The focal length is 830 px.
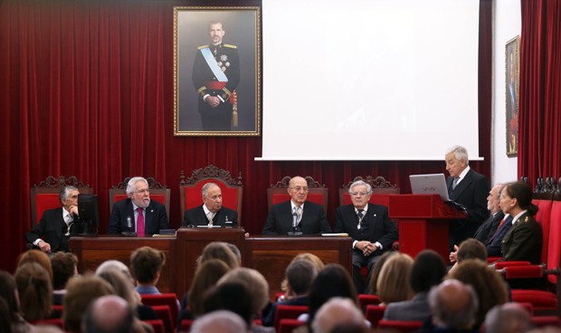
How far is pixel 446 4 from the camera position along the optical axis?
9.27 metres

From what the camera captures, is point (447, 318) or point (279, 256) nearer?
point (447, 318)

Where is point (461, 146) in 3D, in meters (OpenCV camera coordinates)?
(1.87, -0.21, 8.57)

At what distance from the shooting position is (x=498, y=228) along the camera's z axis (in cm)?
702

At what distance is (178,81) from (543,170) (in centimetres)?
415

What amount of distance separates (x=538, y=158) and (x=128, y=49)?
469cm

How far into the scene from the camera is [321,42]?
9289 millimetres

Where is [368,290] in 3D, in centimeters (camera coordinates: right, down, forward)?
(78, 109, 725)

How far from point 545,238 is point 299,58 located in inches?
145

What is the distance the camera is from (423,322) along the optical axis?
384 cm

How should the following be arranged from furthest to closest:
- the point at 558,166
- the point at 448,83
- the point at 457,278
the point at 448,83 > the point at 558,166 > the point at 457,278

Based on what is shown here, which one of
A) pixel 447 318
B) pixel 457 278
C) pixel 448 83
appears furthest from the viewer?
pixel 448 83

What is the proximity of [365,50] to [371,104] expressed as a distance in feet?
2.01

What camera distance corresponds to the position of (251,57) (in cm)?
940

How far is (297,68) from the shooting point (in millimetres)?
9297

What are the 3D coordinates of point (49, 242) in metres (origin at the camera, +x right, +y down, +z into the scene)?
(-2.30, 0.75, 8.20)

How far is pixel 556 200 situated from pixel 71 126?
5.41 metres

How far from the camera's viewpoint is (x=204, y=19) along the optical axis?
9.42 meters

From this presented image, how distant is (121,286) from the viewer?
400 centimetres

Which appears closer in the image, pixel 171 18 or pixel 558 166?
pixel 558 166

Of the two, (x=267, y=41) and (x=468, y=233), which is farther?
(x=267, y=41)

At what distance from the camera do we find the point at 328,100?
9297 mm

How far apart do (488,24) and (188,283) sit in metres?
4.79
